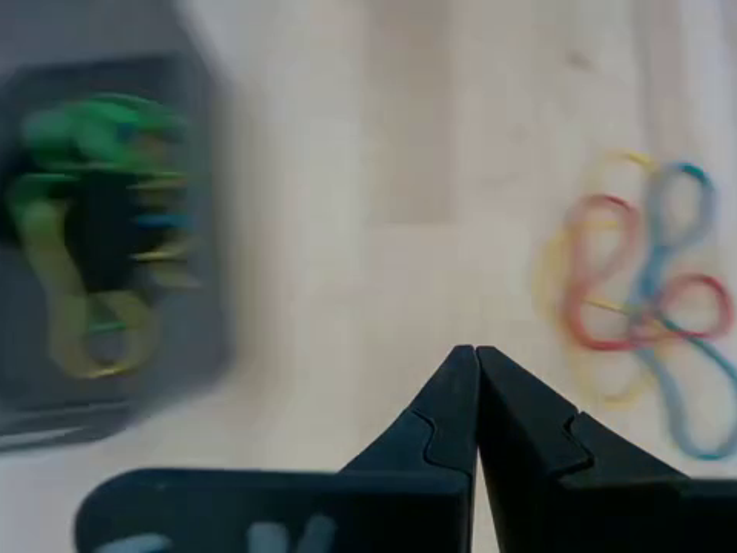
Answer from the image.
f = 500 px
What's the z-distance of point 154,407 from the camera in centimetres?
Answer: The image puts point 154,407 at a depth of 24.0 cm.
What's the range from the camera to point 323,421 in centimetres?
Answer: The image puts point 323,421 at a depth of 23.0 cm.
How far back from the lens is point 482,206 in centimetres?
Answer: Point 482,206 sits 23.9 cm from the camera.
